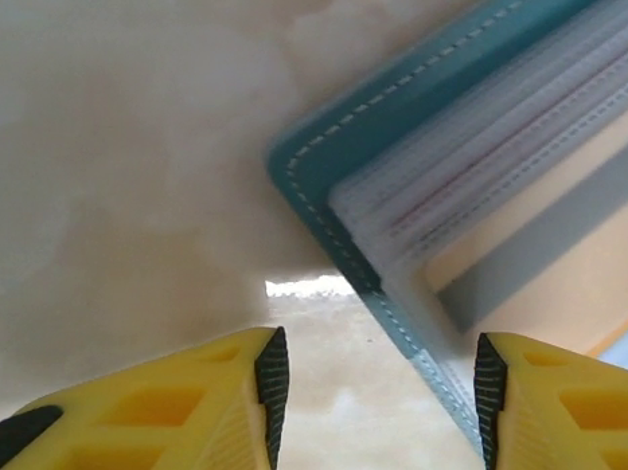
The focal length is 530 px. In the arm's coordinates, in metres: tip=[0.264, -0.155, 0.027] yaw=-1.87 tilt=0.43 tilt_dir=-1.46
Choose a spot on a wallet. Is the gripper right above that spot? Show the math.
Wallet: pixel (562, 172)
Going straight down, the gripper lands at: (351, 308)
Offset right in the picture ≈ 0.030 m
Offset up in the picture ≈ 0.032 m
Picture right, in the arm's axes = (cos(yaw), sin(yaw)) = (cos(-1.87), sin(-1.87)) = (-0.295, -0.956)
Picture up, in the arm's axes = (-sin(yaw), cos(yaw)) = (0.956, -0.295)
Move = offset right × picture right + offset up × picture up = 0.030 × (-0.295, -0.956) + 0.032 × (0.956, -0.295) = (0.022, -0.038) m
Goal = tip + move = (0.264, -0.155) + (0.022, -0.038) = (0.286, -0.193) m
Distance to move = √(0.022² + (-0.038)²) = 0.044 m
Lined up (within 0.02 m)? 0.044 ≥ 0.02, so no
